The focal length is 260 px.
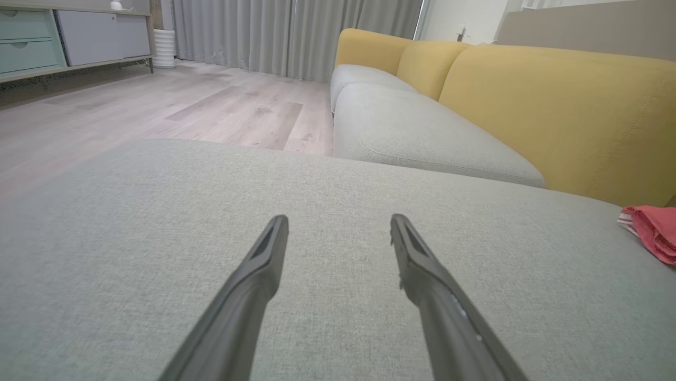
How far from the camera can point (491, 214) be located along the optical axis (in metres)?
0.35

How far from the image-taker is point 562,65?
2.534 ft

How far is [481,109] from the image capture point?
1.13m

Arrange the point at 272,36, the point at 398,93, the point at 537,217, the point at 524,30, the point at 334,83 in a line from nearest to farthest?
the point at 537,217 → the point at 398,93 → the point at 524,30 → the point at 334,83 → the point at 272,36

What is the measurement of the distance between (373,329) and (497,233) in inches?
8.53

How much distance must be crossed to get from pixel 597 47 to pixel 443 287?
145.1 centimetres

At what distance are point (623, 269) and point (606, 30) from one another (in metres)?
1.16

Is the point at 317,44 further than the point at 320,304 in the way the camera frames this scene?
Yes

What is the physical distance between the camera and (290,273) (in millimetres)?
220

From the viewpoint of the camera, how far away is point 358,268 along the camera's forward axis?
236 millimetres

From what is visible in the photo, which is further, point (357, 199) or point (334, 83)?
point (334, 83)

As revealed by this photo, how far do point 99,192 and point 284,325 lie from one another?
0.873 ft

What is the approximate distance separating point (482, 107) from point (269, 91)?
2033mm

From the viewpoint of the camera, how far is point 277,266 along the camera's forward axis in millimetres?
86

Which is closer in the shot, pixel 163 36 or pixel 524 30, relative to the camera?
pixel 524 30

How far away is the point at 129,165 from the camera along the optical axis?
337mm

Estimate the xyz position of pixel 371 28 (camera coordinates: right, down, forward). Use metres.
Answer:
(0.420, -2.197, 3.228)

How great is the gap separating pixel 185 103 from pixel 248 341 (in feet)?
7.07

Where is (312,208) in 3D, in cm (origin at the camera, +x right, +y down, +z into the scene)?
(-2.9, 0.8, 30.1)

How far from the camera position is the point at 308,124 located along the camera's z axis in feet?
6.04

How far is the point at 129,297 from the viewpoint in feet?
0.60

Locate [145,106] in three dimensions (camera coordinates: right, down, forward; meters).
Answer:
(-1.248, -0.620, 1.635)

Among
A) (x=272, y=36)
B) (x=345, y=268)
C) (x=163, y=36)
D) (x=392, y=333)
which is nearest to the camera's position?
(x=392, y=333)
